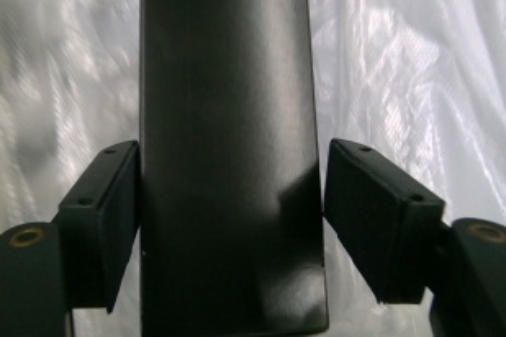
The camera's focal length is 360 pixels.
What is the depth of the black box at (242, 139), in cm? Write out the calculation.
True size ≈ 4.5 cm
Edges: (140, 141), (315, 139)
Size in the image = sqrt((315 - 140)^2 + (141 - 139)^2) = 175 px
Distance from the camera = focal length * true size / size in the image = 360 * 4.5 / 175 = 9.3 cm
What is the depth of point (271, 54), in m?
0.096
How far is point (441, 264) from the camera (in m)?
0.066
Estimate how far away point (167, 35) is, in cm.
9.5
